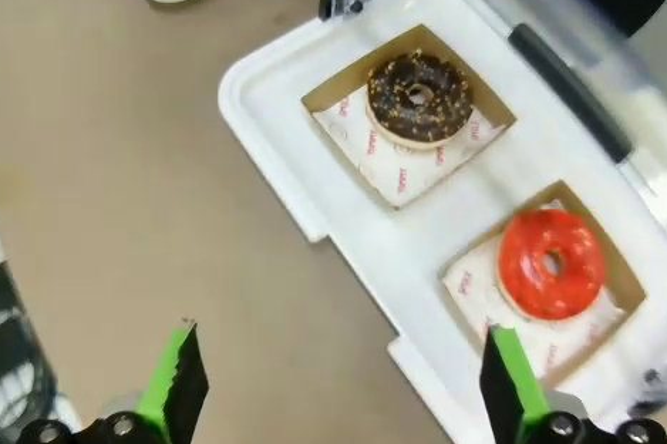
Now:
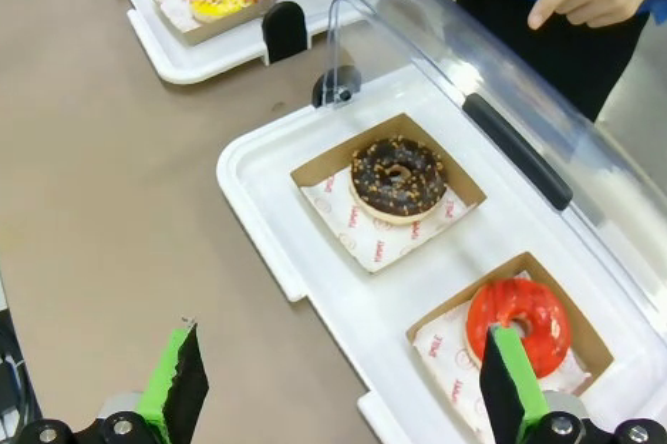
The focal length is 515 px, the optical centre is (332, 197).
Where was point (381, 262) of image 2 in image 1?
[406, 193]
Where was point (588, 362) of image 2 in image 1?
[620, 297]
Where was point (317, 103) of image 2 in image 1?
[325, 15]
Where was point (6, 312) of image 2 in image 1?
[6, 264]
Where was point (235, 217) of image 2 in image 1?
[242, 148]
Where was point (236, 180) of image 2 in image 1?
[241, 108]
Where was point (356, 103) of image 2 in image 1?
[368, 14]
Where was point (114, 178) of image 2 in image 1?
[106, 115]
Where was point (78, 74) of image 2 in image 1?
[56, 1]
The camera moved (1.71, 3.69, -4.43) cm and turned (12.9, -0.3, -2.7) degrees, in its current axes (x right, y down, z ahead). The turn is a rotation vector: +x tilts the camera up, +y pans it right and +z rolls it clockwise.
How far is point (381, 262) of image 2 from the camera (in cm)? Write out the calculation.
Same point in image 1: (406, 193)
Lens distortion: small
With the camera's turn undone = (406, 193) rotated by (-12.9, 0.3, 2.7) degrees = (408, 314)
Parallax in y = 314 - 262 = 52 px
Pixels from centre = 314 - 197 = 117 px
Depth = (focal length × move down - pixels from centre × move ahead) / parallax = (515 × 3.69 - 117 × (-4.43)) / 52 = (1900.35 - (-518.31)) / 52 = 2418.66 / 52 = 46.5 cm
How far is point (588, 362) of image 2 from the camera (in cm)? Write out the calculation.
Same point in image 1: (620, 297)
Lens distortion: too large to triangulate
Estimated depth ≈ 40.1 cm
